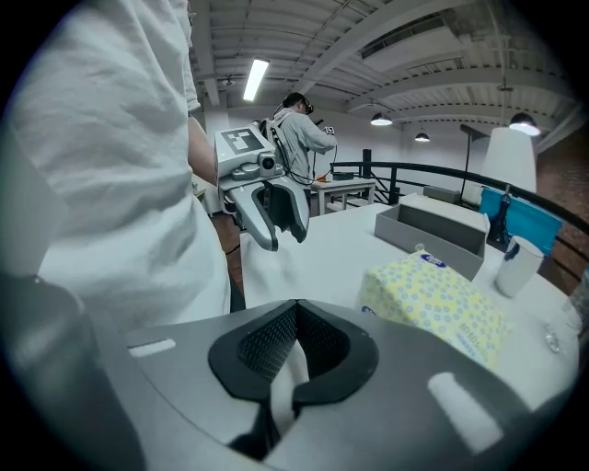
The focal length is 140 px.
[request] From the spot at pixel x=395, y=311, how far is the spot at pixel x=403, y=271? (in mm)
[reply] 37 mm
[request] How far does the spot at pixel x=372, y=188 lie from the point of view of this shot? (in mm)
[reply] 1496 mm
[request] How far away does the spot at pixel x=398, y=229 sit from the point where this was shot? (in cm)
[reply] 25.8 cm
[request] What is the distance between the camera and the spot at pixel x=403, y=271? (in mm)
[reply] 105 mm
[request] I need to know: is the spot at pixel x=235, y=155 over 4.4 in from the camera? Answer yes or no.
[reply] Yes
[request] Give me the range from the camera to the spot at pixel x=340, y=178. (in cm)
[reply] 150.0 cm
